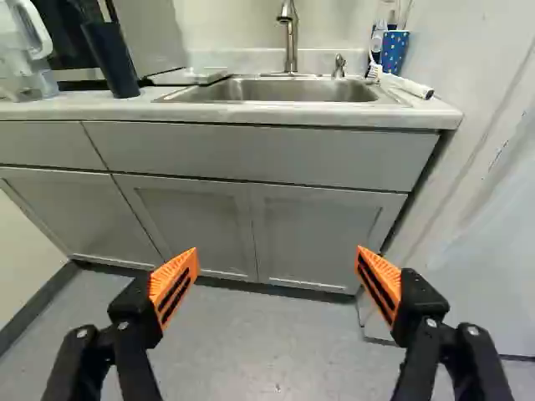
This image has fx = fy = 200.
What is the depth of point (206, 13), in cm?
83.1
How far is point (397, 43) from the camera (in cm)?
67.5
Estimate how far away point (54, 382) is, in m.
0.078
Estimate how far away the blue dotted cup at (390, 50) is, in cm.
70.4
